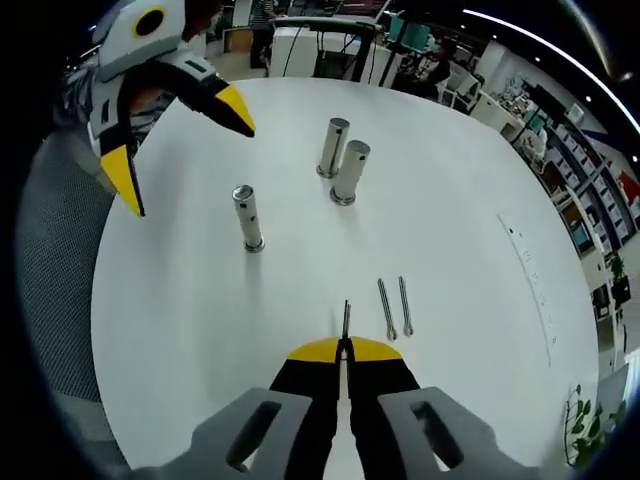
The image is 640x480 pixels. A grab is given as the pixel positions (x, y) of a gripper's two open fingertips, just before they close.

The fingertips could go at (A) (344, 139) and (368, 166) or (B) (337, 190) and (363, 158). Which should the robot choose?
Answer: B

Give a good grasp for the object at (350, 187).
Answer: [[338, 156], [362, 190]]

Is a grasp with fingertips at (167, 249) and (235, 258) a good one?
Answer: No

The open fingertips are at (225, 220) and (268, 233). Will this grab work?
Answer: Yes

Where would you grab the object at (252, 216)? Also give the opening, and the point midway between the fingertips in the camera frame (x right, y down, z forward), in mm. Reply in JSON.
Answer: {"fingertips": [[225, 227], [272, 215]], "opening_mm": 36, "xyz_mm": [-60, -17, 144]}

